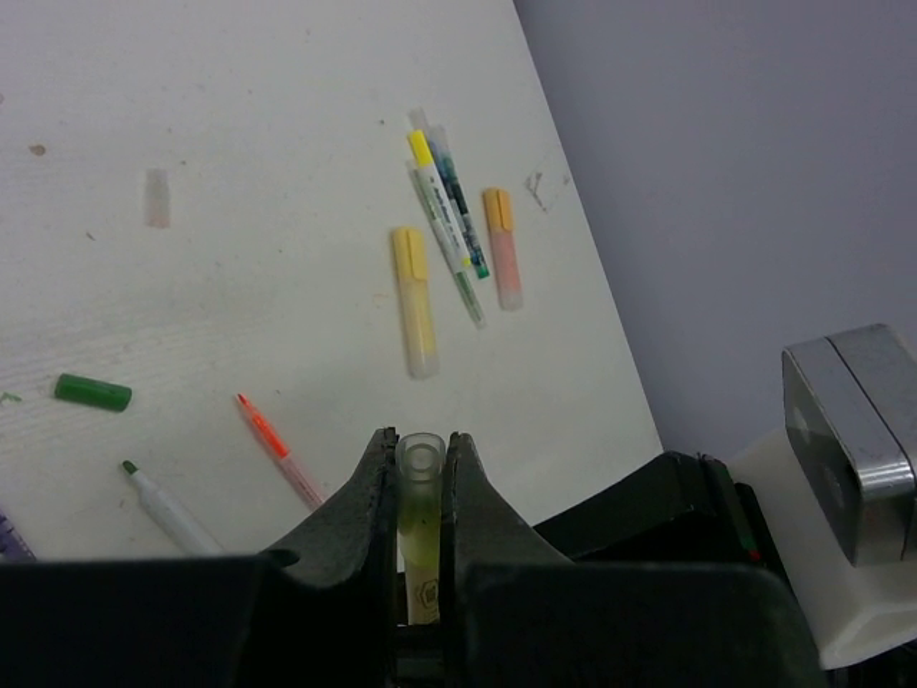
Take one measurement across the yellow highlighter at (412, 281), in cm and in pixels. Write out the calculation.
Physical size ~ 11.7 cm
Endpoints: (405, 227), (426, 378)
Size in pixels = sqrt((426 - 405)**2 + (378 - 227)**2) = 152 px
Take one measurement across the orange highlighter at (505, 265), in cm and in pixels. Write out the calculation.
Physical size ~ 11.8 cm
Endpoints: (494, 188), (512, 310)
Size in pixels = sqrt((512 - 494)**2 + (310 - 188)**2) = 123 px
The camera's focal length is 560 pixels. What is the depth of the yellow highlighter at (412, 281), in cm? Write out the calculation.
Distance = focal length * physical size / size in pixels = 560 * 11.7 / 152 = 43.1 cm
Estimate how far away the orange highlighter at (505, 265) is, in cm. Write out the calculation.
Distance = focal length * physical size / size in pixels = 560 * 11.8 / 123 = 53.7 cm
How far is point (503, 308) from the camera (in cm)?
52.1
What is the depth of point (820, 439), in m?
0.120
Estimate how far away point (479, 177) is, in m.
0.538
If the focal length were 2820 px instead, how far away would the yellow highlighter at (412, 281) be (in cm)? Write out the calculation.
Distance = focal length * physical size / size in pixels = 2820 * 11.7 / 152 = 217.1 cm
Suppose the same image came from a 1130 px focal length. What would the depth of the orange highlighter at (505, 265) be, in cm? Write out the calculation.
Distance = focal length * physical size / size in pixels = 1130 * 11.8 / 123 = 108.4 cm
